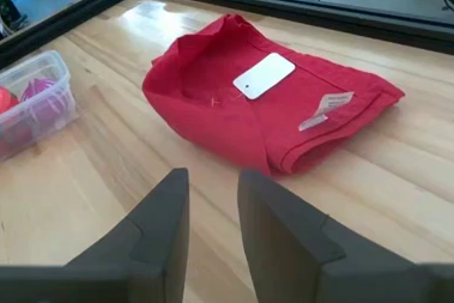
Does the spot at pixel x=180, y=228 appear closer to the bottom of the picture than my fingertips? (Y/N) Y.
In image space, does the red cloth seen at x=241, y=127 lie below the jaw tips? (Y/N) N.
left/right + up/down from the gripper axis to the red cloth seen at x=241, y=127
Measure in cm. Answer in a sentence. Go 3.5 cm to the right and 5.6 cm down.
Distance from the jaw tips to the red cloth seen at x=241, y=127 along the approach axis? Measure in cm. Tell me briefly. 17.4 cm or so.
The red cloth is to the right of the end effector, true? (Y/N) Y
